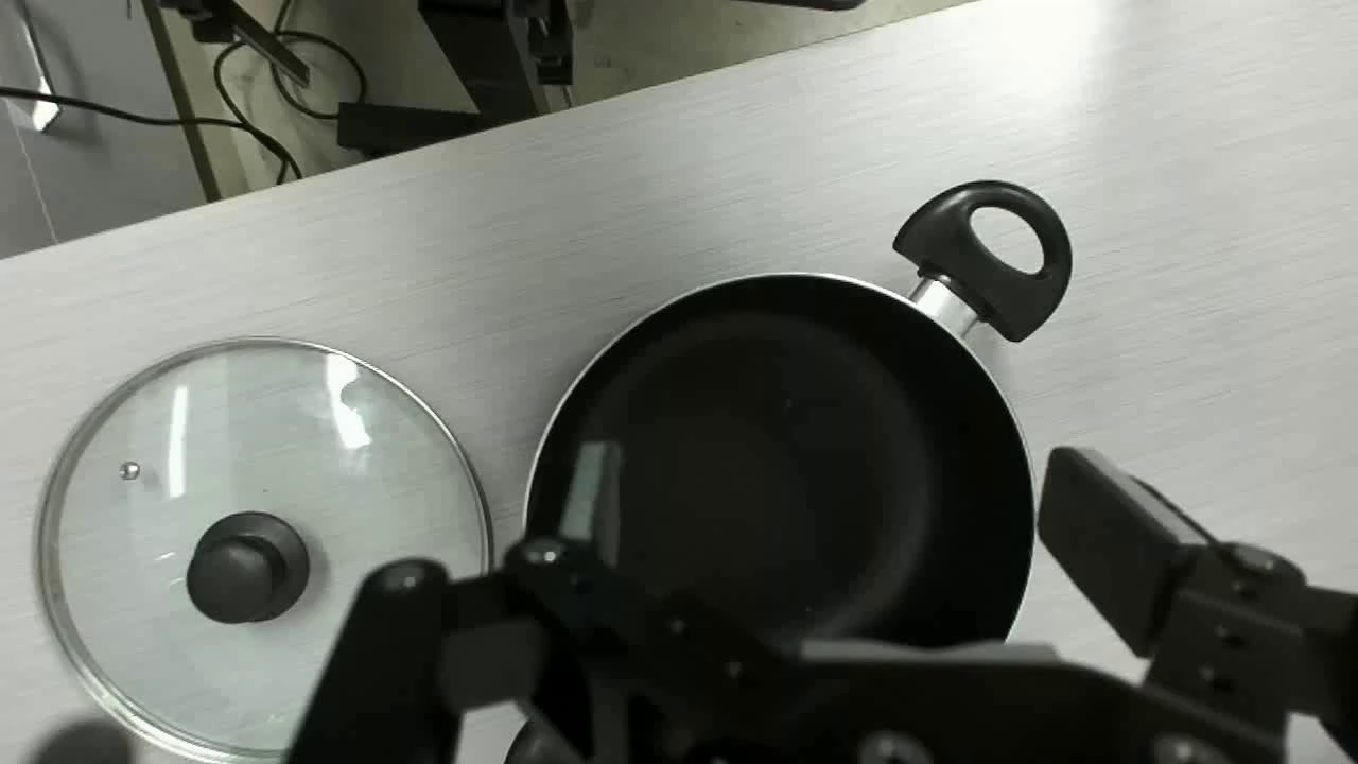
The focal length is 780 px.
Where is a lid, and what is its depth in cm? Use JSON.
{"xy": [266, 542], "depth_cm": 40.2}
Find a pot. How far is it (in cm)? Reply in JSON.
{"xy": [765, 426], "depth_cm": 45.4}
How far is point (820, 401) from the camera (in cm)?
45.3
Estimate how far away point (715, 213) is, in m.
0.457
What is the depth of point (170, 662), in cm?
45.4
